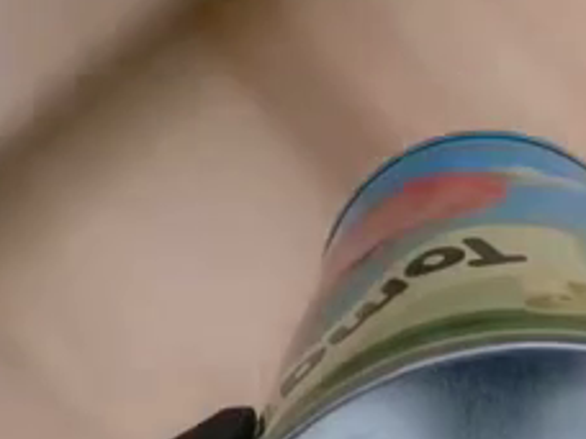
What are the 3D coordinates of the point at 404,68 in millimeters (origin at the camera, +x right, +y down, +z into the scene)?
(40, -53, 296)

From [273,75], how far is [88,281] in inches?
3.76

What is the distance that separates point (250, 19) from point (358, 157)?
0.062 metres

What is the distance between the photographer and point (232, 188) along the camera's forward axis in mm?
299

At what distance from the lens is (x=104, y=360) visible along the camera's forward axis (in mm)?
296

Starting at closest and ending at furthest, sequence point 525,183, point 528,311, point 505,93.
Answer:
point 528,311 → point 525,183 → point 505,93

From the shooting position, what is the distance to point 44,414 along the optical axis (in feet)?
0.972

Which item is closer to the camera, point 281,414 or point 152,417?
point 281,414

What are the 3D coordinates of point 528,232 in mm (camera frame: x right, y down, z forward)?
(28, 1, 97)

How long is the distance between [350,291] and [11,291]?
0.230 meters

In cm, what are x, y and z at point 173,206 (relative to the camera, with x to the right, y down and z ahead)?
(-3.9, -0.4, 30.1)

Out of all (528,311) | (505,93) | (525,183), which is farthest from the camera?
(505,93)

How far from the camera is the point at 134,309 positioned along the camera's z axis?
0.975 ft

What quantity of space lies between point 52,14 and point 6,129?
3.7cm

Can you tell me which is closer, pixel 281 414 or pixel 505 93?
pixel 281 414

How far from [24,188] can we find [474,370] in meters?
0.257

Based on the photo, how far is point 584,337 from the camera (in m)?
0.072

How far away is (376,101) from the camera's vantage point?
29.6 cm

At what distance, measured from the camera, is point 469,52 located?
0.965 feet

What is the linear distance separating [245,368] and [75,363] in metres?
0.058

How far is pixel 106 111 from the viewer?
1.013 feet

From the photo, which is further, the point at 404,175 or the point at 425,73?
the point at 425,73

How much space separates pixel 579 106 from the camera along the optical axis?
0.937ft
